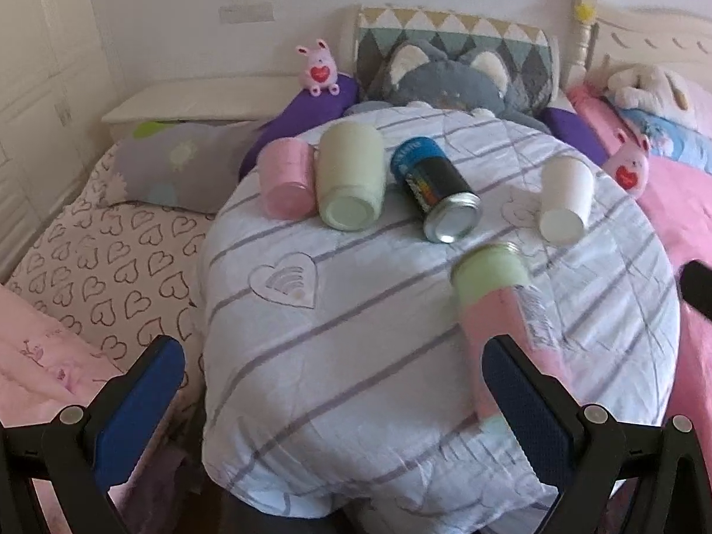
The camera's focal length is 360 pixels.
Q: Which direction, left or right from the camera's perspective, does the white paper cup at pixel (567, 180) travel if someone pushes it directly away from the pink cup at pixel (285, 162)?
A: right
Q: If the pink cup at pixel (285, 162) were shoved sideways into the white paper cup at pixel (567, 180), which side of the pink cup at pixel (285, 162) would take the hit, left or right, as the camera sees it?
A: right
